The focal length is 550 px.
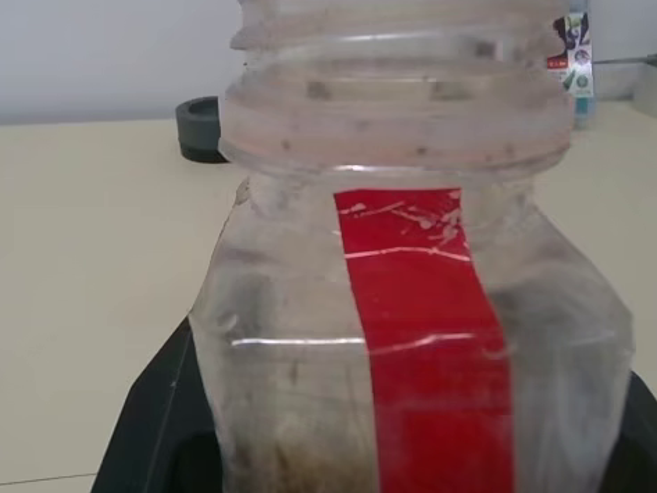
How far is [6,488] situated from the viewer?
178mm

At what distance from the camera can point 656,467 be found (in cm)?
6.5

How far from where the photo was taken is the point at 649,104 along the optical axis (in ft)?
1.675

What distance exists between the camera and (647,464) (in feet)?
0.217

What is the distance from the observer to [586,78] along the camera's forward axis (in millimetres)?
465

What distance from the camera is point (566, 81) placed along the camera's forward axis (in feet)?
1.514

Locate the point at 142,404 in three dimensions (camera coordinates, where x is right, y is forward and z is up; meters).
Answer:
(-0.023, 0.067, -0.019)

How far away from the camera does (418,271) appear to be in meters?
0.069

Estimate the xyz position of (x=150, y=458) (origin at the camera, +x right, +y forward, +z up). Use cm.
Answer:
(-1.9, 6.0, -2.3)

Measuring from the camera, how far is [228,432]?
65mm

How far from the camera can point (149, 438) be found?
63mm
